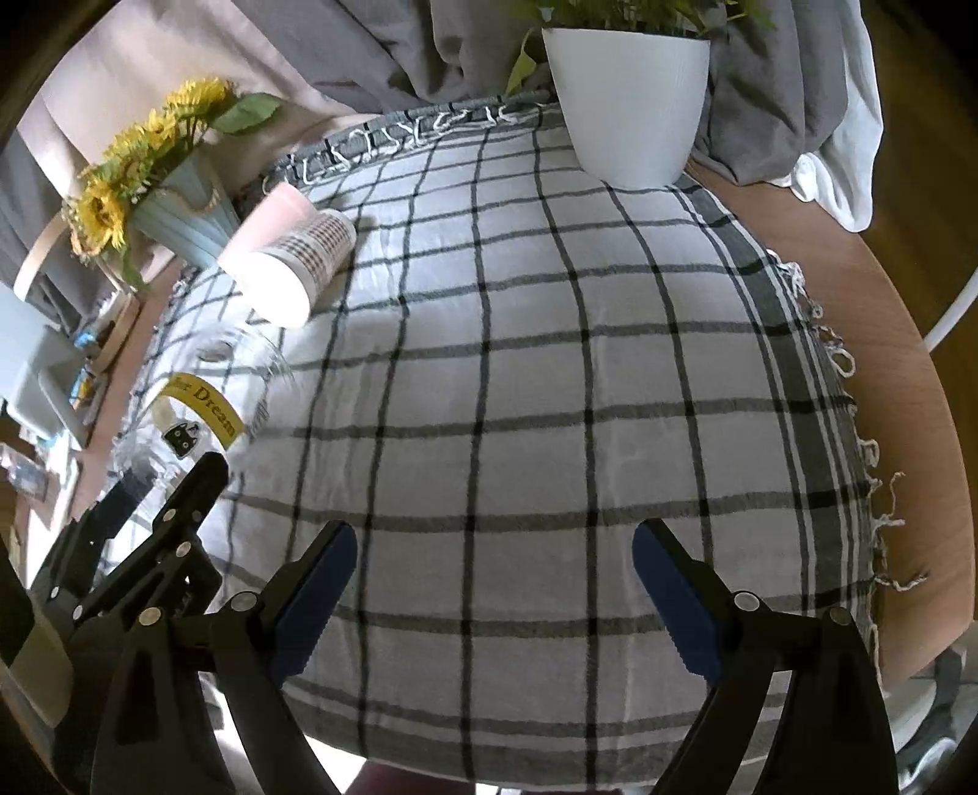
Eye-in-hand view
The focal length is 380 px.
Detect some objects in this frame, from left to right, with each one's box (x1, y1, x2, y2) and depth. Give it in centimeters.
checkered tablecloth: [130, 106, 872, 788]; 21.7 cm
paper cup: [234, 210, 357, 328]; 23.2 cm

